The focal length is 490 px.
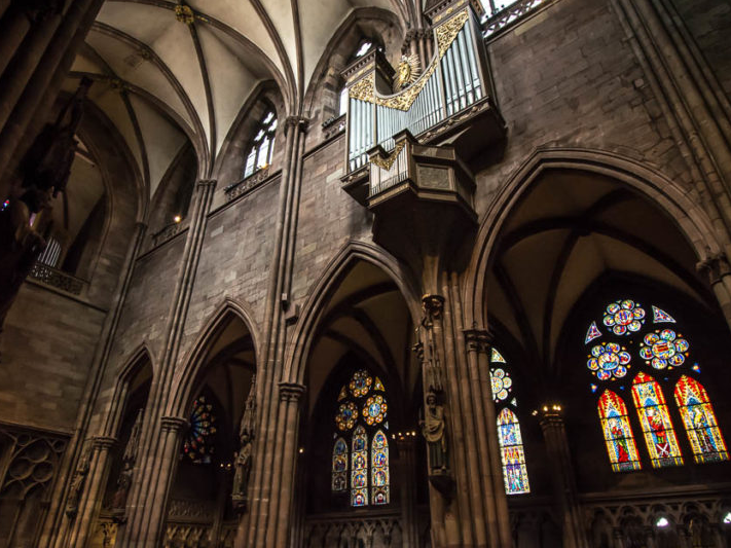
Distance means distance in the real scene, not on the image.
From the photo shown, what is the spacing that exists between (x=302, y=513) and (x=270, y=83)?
13.2 metres

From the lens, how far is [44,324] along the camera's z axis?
13664mm

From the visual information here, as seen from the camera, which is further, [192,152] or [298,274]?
[192,152]

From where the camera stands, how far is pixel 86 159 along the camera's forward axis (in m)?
17.4

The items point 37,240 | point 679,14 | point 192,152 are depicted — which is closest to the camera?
point 37,240

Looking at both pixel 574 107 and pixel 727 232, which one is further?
pixel 574 107

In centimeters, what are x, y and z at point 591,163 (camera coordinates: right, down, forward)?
(324, -156, 712)

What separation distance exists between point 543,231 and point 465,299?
374 centimetres

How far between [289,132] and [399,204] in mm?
6350

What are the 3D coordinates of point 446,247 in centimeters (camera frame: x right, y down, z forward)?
(131, -42, 792)

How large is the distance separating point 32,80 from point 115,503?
9.45 m

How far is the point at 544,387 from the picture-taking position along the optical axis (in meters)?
11.8

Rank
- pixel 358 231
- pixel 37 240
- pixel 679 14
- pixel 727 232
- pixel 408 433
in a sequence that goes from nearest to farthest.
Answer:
pixel 37 240, pixel 727 232, pixel 679 14, pixel 358 231, pixel 408 433

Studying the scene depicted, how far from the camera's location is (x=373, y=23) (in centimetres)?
1391

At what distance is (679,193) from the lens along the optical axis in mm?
6032

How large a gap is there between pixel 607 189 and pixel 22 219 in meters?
9.07

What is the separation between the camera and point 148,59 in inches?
606

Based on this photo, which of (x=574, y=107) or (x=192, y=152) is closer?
(x=574, y=107)

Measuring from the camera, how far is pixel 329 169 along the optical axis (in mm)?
11585

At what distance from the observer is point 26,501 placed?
1196 centimetres

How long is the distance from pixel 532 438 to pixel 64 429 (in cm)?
1235

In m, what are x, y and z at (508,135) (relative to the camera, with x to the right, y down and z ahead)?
(2.41, -2.32, 8.40)

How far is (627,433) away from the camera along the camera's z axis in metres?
10.9
